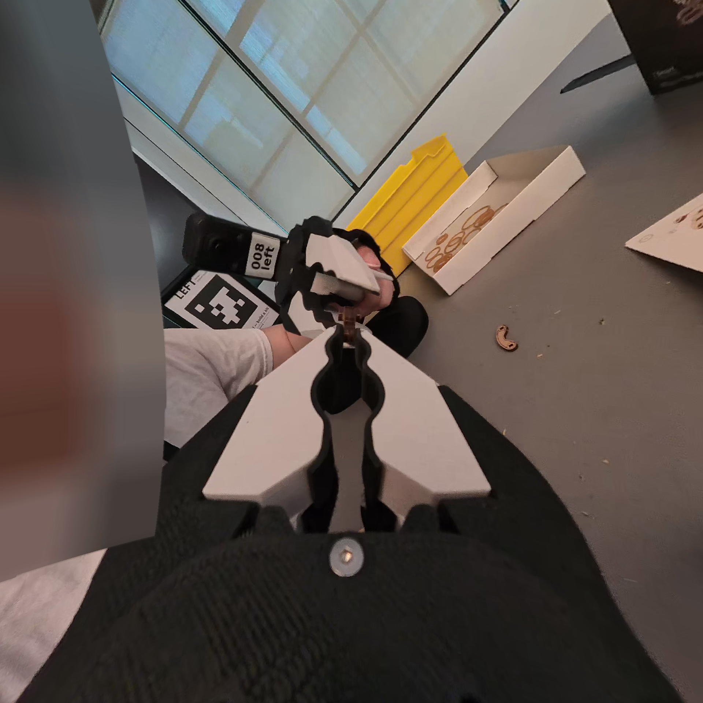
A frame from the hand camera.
What is the depth separation between the surface at (616,391) and the white box seen at (494,228), the farther of the two? Answer: It's 15.1cm farther away.
Along the viewing direction, how far away is the surface at (297,82)? Answer: Around 229.7cm.
Is the surface at (230,206) further away from the camera than the surface at (648,371)? Answer: yes
Tell me the distance from the viewpoint to the surface at (203,565). Answer: Roughly 4.9cm from the viewpoint.
Camera distance of the surface at (226,59)? Answer: About 223.0cm from the camera.
The surface at (370,349): more than 6.6cm from the lens or not? Answer: yes
